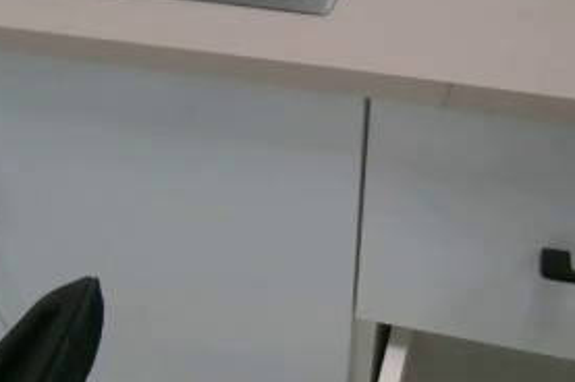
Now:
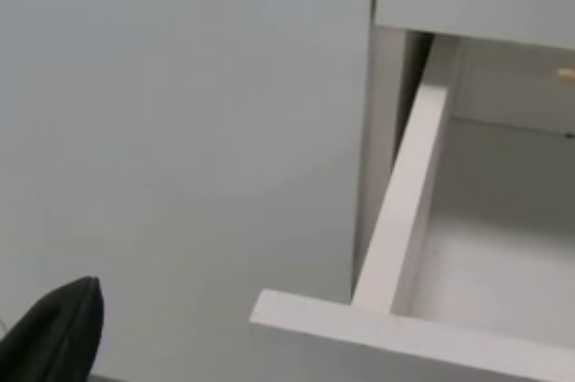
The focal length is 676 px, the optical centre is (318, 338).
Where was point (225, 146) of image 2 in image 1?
[249, 367]
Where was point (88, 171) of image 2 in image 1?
[146, 370]
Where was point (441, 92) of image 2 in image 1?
[401, 353]
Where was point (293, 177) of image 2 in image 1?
out of view
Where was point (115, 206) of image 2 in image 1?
out of view
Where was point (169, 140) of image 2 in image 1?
[209, 360]
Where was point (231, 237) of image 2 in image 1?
out of view
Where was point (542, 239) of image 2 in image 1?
out of view
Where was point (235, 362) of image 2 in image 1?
out of view
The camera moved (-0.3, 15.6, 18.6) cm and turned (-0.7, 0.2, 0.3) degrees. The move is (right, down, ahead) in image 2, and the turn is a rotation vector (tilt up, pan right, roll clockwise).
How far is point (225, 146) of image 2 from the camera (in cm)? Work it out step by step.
Same point in image 1: (249, 367)
Lens distortion: small
With the camera's turn undone = (249, 367) rotated by (0.7, -0.2, -0.3) degrees = (247, 359)
Disparity in y = 359 - 146 = 213 px
Pixels from centre = 359 - 338 = 21 px
Depth = (focal length × move down - pixels from centre × move ahead) / disparity = (676 × 15.6 - 21 × 18.6) / 213 = (10545.6 - 390.6) / 213 = 10155 / 213 = 47.7 cm
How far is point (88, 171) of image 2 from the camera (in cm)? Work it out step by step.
Same point in image 1: (146, 370)
Lens distortion: small
With the camera's turn undone = (146, 370) rotated by (0.7, -0.2, -0.3) degrees = (144, 363)
Disparity in y = 363 - 171 = 192 px
Pixels from centre = 363 - 338 = 25 px
Depth = (focal length × move down - pixels from centre × move ahead) / disparity = (676 × 15.6 - 25 × 18.6) / 192 = (10545.6 - 465) / 192 = 10080.6 / 192 = 52.5 cm
